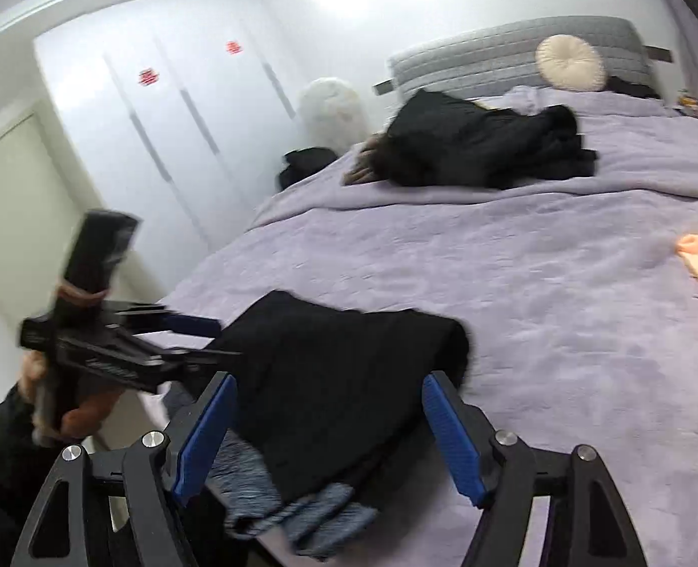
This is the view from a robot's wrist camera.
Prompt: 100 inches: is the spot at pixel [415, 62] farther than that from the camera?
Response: No

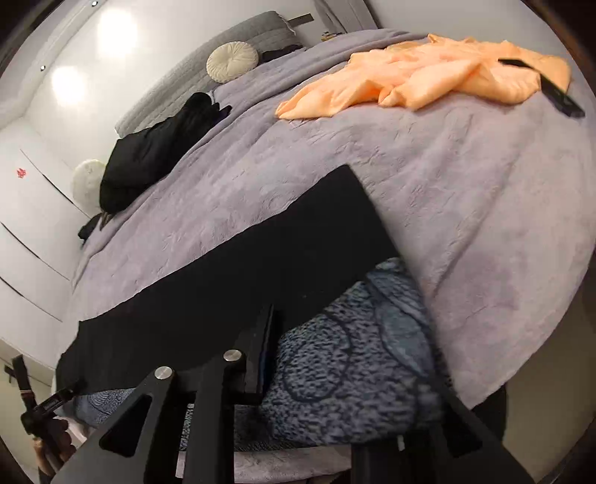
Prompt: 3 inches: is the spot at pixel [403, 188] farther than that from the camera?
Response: Yes

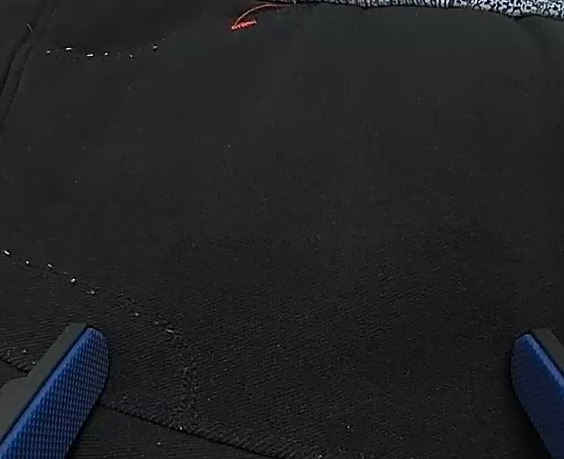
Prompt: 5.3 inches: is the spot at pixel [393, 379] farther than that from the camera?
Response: No

